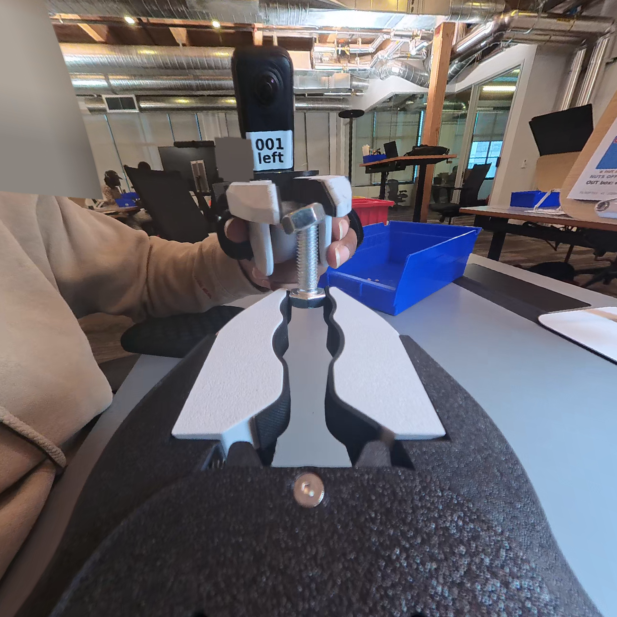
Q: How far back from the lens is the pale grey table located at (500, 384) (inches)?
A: 10.7
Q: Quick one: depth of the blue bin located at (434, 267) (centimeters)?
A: 43.8
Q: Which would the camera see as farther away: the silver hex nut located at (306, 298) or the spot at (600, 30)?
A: spot at (600, 30)
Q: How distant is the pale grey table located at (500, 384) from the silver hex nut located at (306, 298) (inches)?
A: 10.5
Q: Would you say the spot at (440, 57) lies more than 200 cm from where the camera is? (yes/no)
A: yes
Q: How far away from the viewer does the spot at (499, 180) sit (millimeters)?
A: 4418
